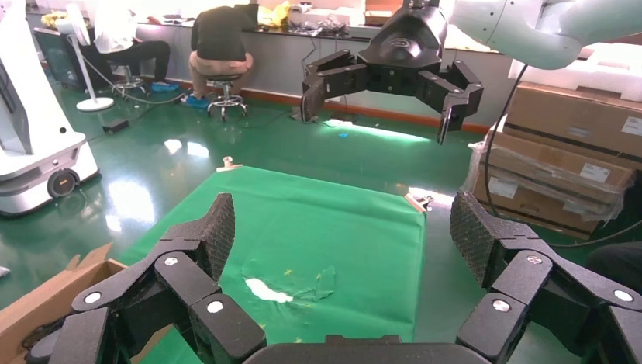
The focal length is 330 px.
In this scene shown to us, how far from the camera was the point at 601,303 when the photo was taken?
0.090m

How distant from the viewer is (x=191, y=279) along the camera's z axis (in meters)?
0.095

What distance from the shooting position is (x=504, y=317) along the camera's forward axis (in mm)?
81

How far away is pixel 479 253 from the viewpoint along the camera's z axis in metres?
0.129

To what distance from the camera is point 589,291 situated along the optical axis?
9.3 cm

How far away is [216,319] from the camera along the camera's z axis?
81mm

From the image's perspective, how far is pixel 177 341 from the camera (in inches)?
19.72
